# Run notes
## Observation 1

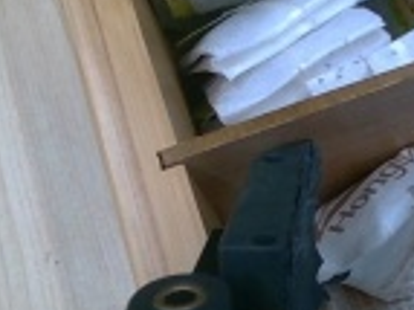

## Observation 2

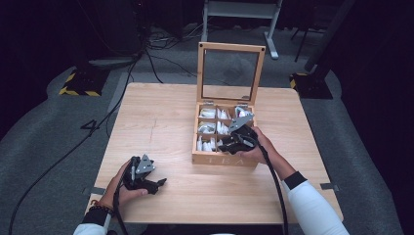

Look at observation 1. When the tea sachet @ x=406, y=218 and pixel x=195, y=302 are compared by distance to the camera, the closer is pixel x=195, y=302.
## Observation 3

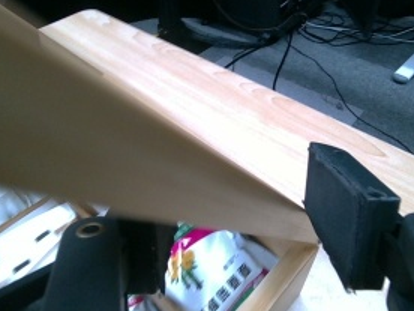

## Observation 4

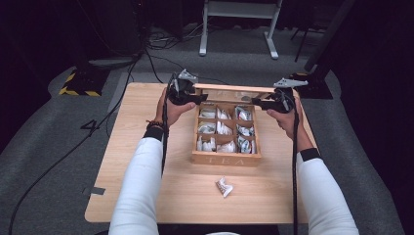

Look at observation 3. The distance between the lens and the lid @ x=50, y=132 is 4.4 centimetres.
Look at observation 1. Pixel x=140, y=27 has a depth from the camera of 11.7 centimetres.
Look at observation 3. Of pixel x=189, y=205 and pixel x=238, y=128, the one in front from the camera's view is pixel x=189, y=205.
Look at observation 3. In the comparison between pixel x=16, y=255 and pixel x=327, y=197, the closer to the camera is pixel x=327, y=197.
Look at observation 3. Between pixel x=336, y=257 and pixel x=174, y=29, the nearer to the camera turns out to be pixel x=336, y=257.
